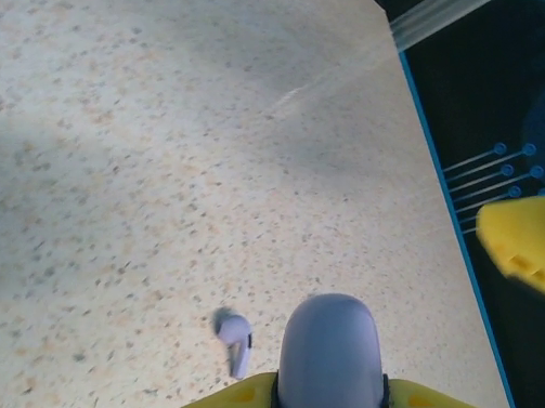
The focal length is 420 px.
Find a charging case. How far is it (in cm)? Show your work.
Location: (328, 357)
Endpoints: (275, 401), (385, 399)
Size in the image = sqrt((385 - 275)^2 + (401 - 399)^2) = 110 px
True size ≈ 2.0 cm
Distance = focal length * true size / size in the image = 420 * 2.0 / 110 = 7.6 cm
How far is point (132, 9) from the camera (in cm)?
23.9
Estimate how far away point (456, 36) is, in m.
0.70
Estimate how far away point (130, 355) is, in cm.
18.0
